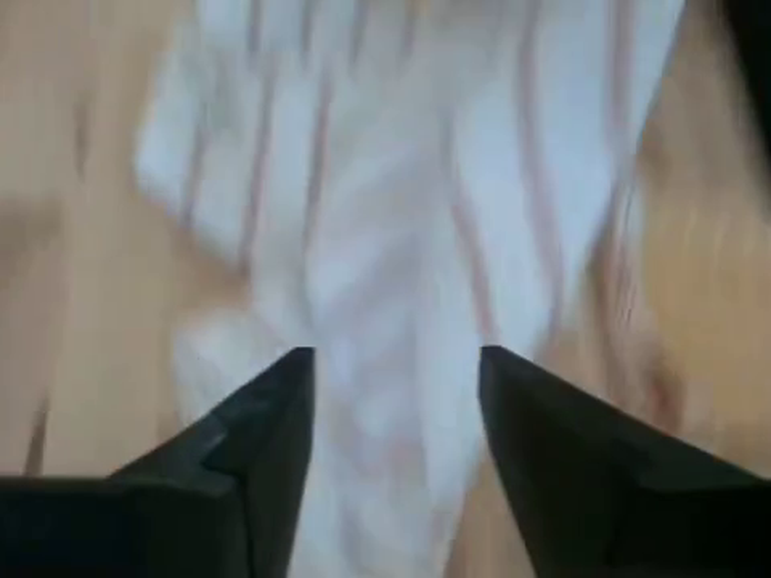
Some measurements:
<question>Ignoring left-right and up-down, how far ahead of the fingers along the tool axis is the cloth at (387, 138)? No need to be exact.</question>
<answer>About 10 inches.</answer>
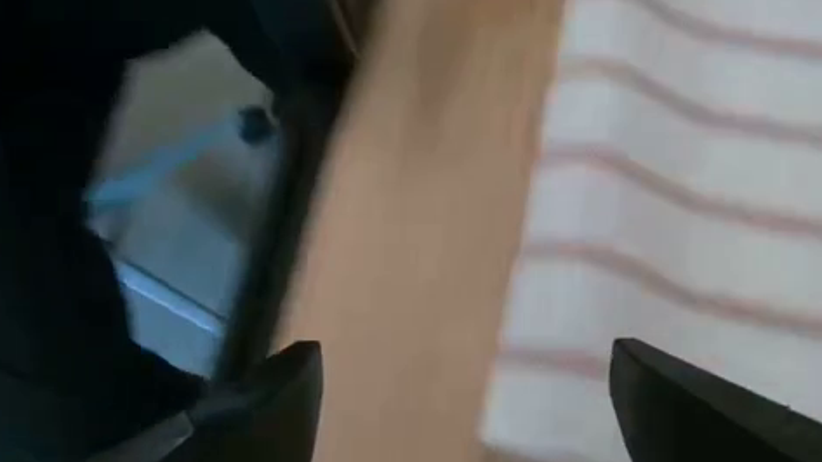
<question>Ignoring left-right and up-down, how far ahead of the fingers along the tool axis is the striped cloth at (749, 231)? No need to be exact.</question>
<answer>About 3 inches.</answer>
